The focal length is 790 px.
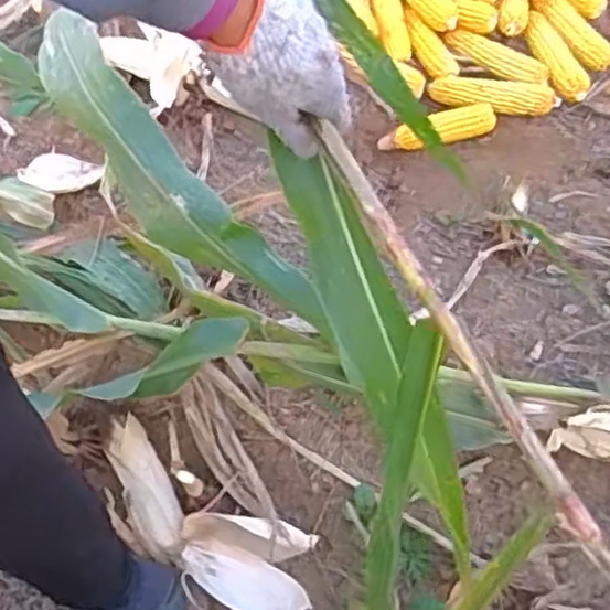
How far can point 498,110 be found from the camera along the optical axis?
1472mm

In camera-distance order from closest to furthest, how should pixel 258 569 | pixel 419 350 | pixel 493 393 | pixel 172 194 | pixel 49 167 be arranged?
1. pixel 493 393
2. pixel 419 350
3. pixel 172 194
4. pixel 258 569
5. pixel 49 167

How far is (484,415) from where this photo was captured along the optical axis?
3.417 ft

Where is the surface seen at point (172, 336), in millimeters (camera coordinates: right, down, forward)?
(-175, 43, 1041)

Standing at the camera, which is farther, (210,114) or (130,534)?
(210,114)

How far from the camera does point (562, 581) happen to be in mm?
1099

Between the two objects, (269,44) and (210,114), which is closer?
(269,44)

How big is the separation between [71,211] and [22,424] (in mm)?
836

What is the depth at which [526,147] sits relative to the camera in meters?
1.46

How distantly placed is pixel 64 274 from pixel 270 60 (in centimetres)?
78.7

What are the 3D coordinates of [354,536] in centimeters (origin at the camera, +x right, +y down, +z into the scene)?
(7.4, 34.9, 117.6)

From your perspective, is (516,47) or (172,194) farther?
(516,47)

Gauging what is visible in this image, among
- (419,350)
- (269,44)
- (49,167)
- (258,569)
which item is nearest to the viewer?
(269,44)

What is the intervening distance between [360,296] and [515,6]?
1.17m

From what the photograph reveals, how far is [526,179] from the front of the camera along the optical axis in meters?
1.44

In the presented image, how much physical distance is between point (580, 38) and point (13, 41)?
107.3 cm

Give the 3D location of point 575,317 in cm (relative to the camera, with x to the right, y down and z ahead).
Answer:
(42.4, 2.0, 125.4)

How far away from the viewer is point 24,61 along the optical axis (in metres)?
1.49

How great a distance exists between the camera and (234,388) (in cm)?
117.9

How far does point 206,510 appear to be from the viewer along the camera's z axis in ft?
3.79

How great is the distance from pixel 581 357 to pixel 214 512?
1.979ft

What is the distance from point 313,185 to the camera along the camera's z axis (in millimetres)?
556

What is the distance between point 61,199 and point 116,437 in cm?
46.9
